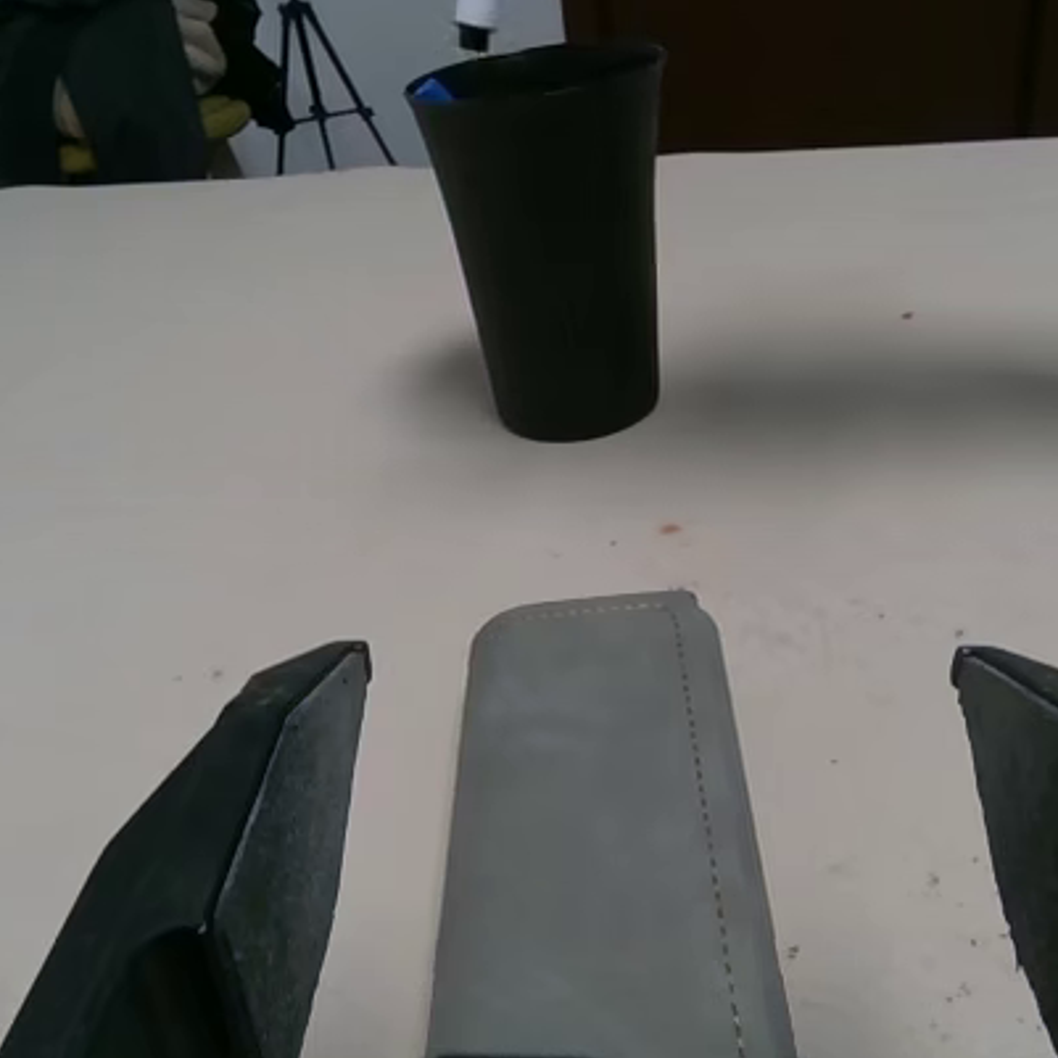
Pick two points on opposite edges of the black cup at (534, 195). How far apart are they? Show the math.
Physical span ≈ 13.3 cm
Opposite edges: (534, 51), (534, 439)
Apparent span = 439 − 51 = 388 px
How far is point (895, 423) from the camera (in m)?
0.343
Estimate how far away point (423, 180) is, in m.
0.684
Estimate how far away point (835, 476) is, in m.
0.321
